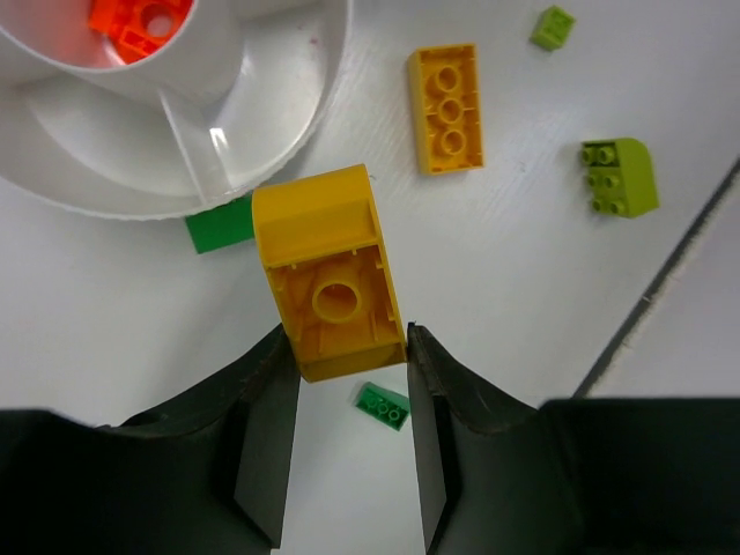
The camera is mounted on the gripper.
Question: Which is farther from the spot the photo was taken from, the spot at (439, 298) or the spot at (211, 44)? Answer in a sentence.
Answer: The spot at (439, 298) lies farther out.

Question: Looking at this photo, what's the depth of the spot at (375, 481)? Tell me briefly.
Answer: 30.7 centimeters from the camera.

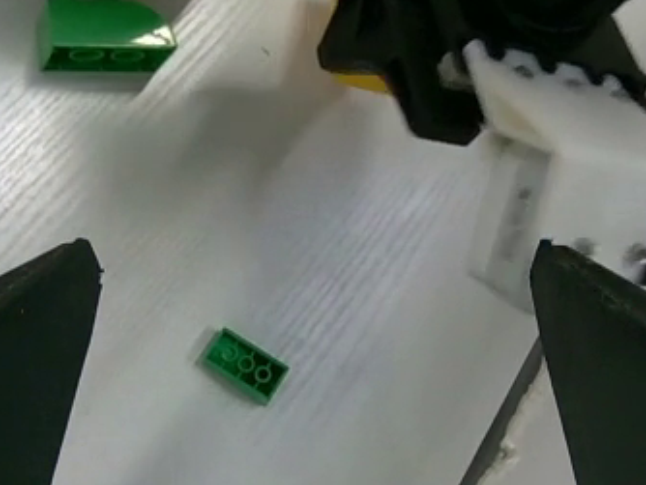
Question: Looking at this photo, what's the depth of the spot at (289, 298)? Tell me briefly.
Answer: 33.5 centimeters from the camera.

